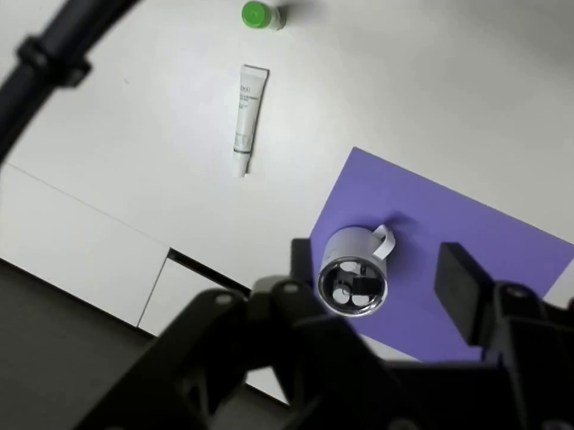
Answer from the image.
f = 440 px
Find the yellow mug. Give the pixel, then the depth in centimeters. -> I don't see any yellow mug in this image.
I want to know how far the mug is from the camera. Measure in centimeters. -> 55.3 cm
What's the distance to the surface at [134, 344] from the camera position (centimeters)? -> 73.5 cm
quick q: the surface at [267, 126] under 110 cm from the cam? Yes or no? -> yes
